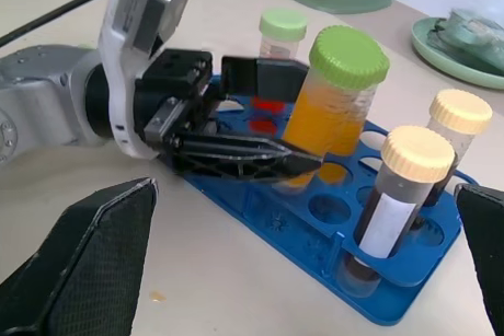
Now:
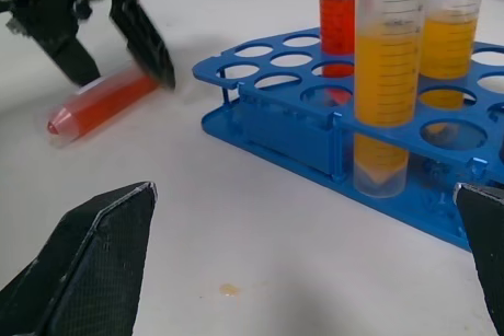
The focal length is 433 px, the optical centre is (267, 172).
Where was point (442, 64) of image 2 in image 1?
[336, 144]
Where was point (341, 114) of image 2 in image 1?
hidden
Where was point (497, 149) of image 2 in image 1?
[353, 228]
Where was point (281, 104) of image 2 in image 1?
hidden
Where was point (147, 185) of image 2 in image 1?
on the gripper
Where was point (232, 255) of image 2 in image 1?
[161, 269]
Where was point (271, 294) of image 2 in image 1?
[186, 304]
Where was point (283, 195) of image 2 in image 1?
[204, 221]
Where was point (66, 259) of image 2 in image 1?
on the gripper
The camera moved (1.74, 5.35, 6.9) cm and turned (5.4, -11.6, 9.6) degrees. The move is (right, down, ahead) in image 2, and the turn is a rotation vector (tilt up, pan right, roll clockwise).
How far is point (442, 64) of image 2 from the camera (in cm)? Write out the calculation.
Same point in image 1: (336, 144)
Lens distortion: small
Without the rotation = (336, 144) rotated by (-5.4, 11.6, -9.6) degrees = (427, 165)
Parallax in y = 165 - 64 = 101 px
Pixels from centre = 165 - 172 = -7 px
Depth = (focal length * move down - pixels from centre * move ahead) / parallax = (433 * 5.35 - (-7) * 6.9) / 101 = (2316.55 - (-48.3)) / 101 = 2364.85 / 101 = 23.4 cm
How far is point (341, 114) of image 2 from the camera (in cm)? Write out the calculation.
Same point in image 1: hidden, so can't triangulate
Estimated depth ~ 21.1 cm
